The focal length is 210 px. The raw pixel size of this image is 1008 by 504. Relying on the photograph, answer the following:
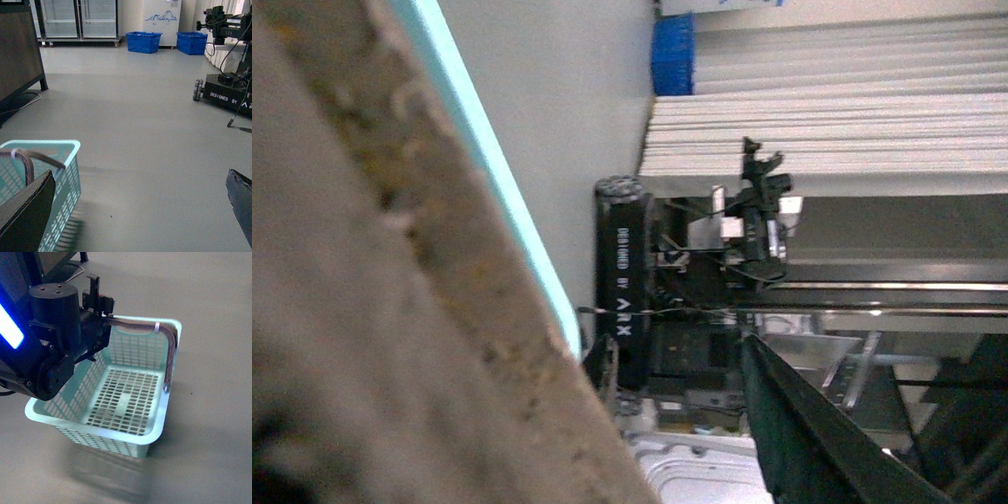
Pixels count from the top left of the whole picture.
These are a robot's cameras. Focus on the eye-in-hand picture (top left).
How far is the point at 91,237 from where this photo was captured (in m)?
0.640

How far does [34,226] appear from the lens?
8.0 centimetres

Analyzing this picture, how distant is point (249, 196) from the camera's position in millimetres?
85

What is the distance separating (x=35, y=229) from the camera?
0.081 m

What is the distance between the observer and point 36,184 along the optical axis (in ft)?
0.276

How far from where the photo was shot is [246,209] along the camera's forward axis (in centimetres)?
8.6

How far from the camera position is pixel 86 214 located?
71.2 cm
